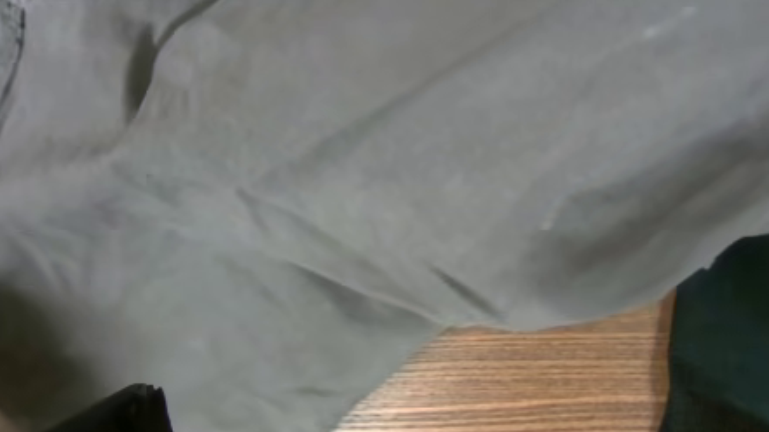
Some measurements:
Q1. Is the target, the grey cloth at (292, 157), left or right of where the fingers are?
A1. left

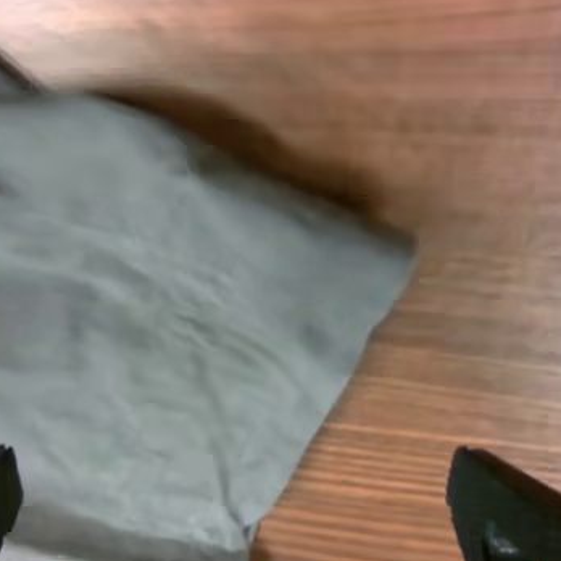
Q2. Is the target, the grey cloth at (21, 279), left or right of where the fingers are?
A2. left

